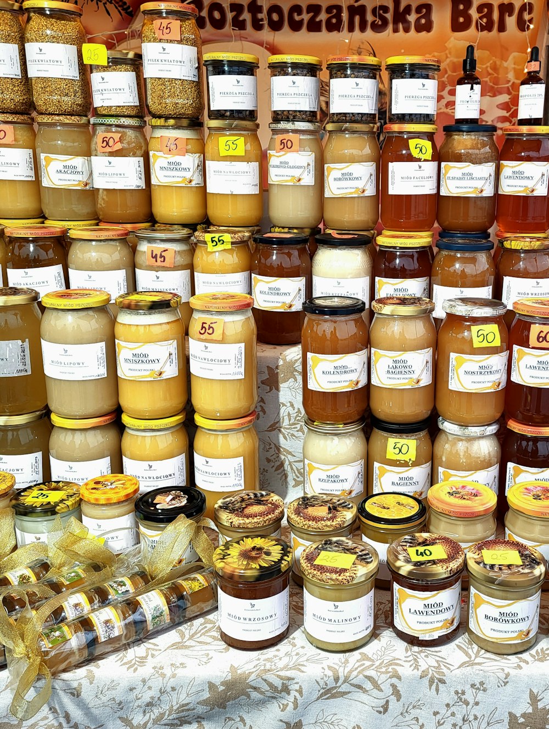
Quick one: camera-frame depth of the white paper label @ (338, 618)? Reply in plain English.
It's roughly 117 cm from the lens.

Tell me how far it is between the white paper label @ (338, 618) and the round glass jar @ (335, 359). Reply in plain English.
About 36 cm apart.

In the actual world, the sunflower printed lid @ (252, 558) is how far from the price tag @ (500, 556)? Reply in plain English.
My estimate is 28 cm.

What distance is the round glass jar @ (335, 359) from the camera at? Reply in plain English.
About 139 cm.

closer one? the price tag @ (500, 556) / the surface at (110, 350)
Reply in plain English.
Going with the price tag @ (500, 556).

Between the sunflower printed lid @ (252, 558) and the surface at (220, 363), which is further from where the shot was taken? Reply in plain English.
My answer is the surface at (220, 363).

